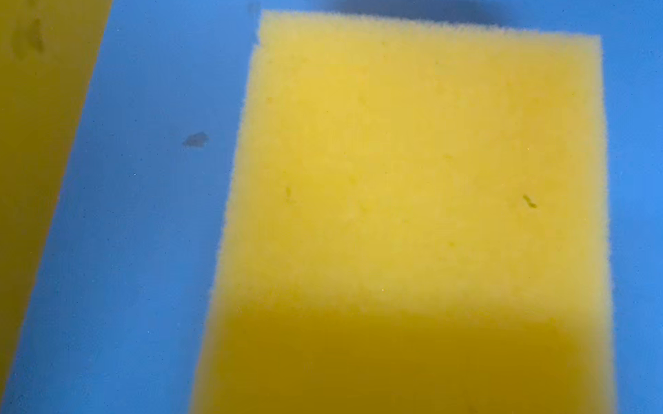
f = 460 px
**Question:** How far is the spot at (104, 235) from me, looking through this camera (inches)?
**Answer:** 4.9

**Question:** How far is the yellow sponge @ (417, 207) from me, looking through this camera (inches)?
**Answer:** 3.1

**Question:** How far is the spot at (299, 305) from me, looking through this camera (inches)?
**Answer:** 3.0

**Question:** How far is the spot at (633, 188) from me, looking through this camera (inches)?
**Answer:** 4.1

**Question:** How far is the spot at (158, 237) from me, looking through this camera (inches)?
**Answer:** 4.8

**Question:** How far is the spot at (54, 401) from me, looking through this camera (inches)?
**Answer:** 4.6

